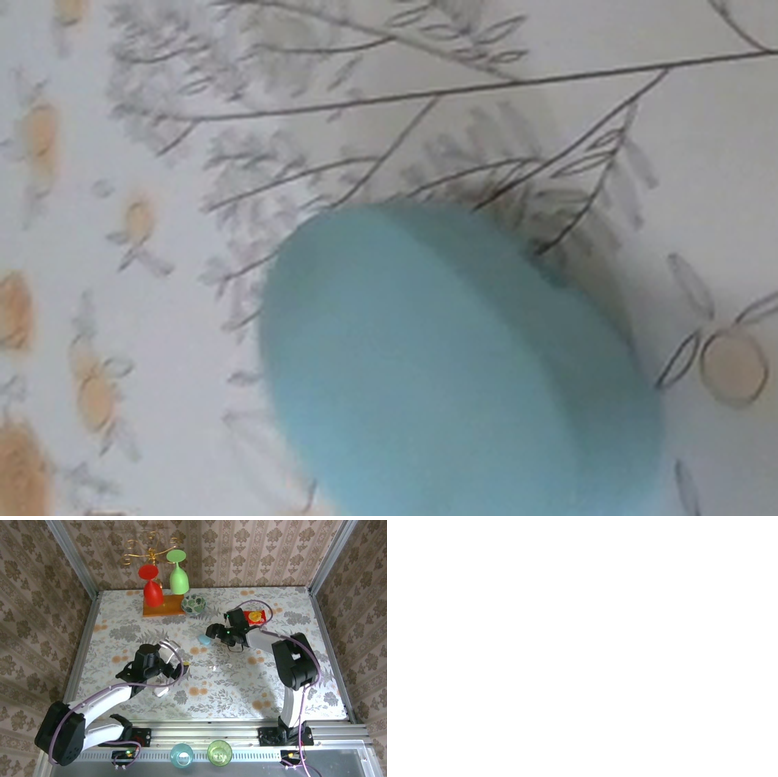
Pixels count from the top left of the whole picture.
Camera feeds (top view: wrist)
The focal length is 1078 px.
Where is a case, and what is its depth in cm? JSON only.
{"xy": [460, 401], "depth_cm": 12.8}
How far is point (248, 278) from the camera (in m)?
0.19
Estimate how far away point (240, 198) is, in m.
0.19
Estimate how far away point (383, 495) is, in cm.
13.6
